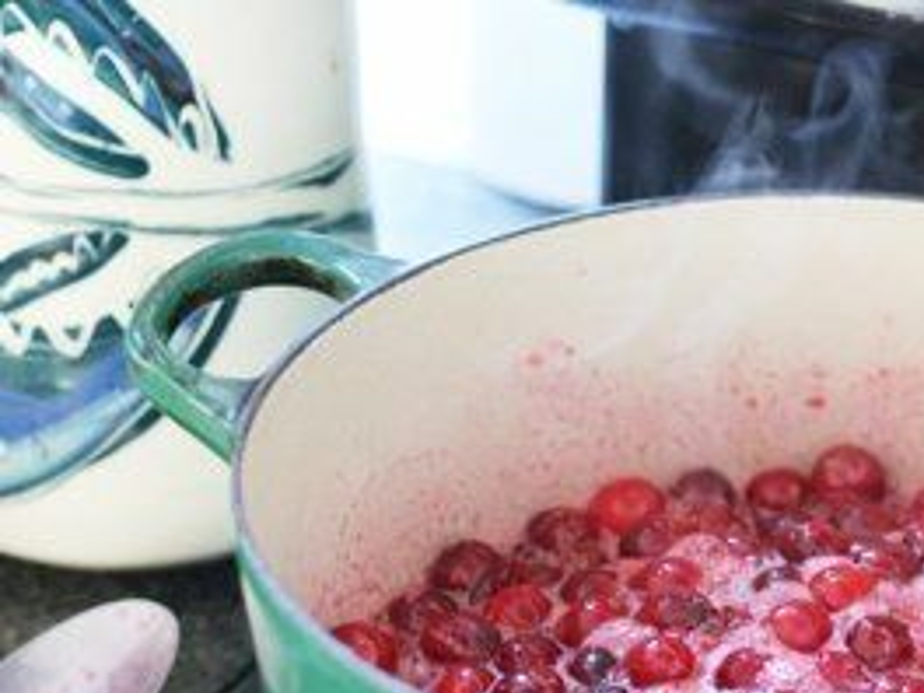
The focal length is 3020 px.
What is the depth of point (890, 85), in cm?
67.9
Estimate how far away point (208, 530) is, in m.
0.664
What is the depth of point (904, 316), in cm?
65.8
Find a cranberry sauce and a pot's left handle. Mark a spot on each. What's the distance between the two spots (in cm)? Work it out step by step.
Cranberry sauce: at (831, 635), depth ≈ 62.6 cm
Pot's left handle: at (222, 281), depth ≈ 58.3 cm
Difference across the image ≈ 13.8 cm
Depth difference = 62.6 - 58.3 = 4.3 cm
Total distance = √(difference across the image² + depth difference²) = √(13.8² + 4.3²) = 14.5 cm
